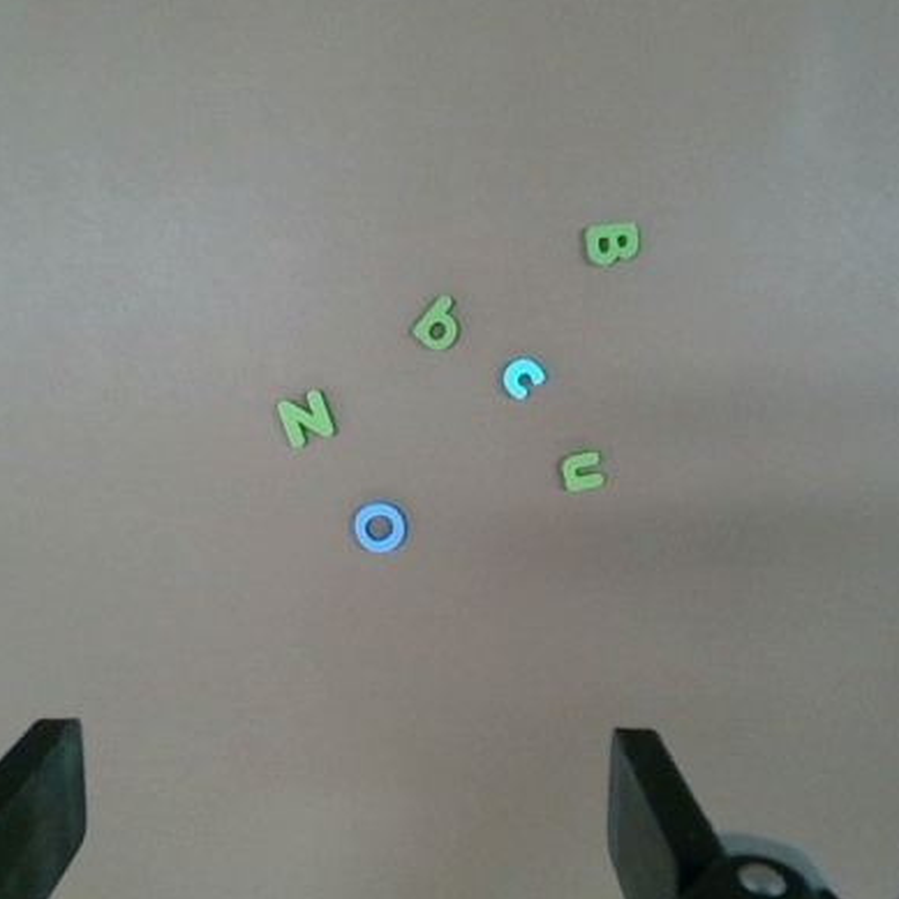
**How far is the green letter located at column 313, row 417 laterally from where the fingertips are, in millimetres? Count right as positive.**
-51

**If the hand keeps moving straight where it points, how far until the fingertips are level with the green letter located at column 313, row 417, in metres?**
0.432

